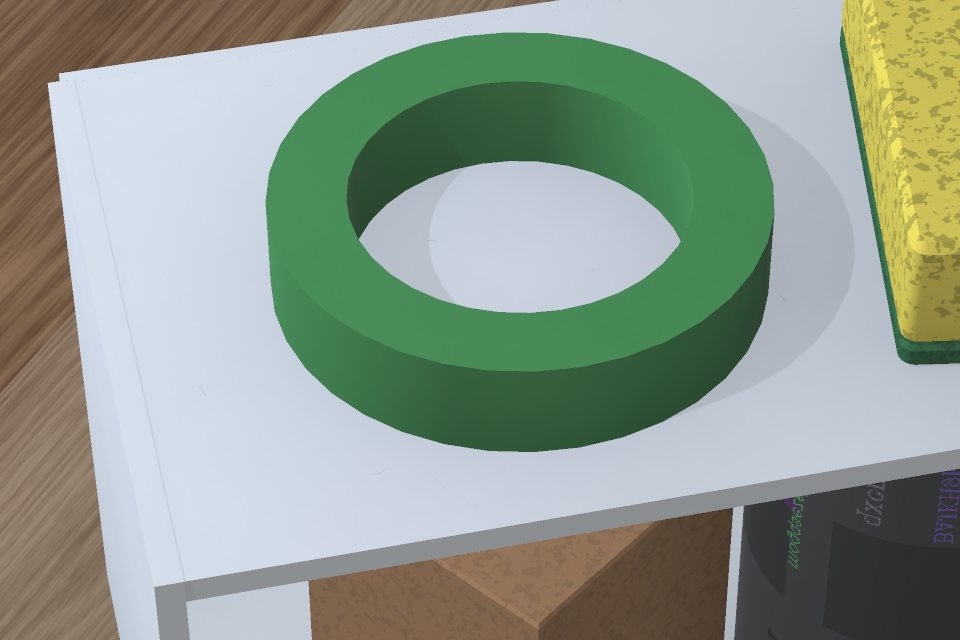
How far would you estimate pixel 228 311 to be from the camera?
2.453 feet

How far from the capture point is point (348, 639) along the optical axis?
33.15 inches

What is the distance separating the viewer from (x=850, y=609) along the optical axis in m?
0.815

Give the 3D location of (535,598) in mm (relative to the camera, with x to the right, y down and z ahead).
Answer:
(13, 65, 783)

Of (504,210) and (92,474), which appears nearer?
(504,210)

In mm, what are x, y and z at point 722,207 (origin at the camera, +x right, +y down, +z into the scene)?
(53, -24, 736)

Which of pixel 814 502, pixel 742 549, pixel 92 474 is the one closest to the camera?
pixel 814 502

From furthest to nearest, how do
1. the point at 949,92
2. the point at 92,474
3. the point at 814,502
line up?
1. the point at 92,474
2. the point at 814,502
3. the point at 949,92

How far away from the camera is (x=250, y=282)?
754mm

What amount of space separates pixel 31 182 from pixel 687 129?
1247mm

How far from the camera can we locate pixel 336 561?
2.284 ft

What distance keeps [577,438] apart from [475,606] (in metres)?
0.090

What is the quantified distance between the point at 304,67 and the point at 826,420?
6.53 inches

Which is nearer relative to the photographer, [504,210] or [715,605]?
[504,210]

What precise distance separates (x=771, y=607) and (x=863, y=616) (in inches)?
1.25

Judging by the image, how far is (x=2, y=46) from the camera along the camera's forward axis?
2052mm

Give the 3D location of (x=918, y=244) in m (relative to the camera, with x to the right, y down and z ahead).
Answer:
(0.092, -0.016, 0.711)

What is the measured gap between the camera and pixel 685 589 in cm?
83.1

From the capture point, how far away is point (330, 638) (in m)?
0.848

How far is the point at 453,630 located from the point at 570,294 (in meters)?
0.099

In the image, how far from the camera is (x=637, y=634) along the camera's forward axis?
821 mm

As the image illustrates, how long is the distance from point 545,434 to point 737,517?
0.746 ft
